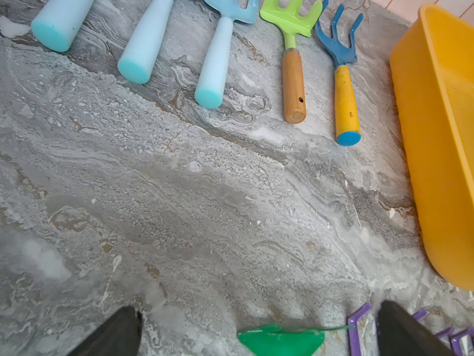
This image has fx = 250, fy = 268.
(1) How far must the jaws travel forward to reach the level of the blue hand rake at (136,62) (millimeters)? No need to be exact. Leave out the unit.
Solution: 159
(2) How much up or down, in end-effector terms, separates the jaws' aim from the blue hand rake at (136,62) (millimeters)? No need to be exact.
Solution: up: 70
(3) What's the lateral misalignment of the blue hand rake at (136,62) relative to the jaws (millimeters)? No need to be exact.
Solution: left: 100
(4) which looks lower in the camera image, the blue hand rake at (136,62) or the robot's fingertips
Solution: the robot's fingertips
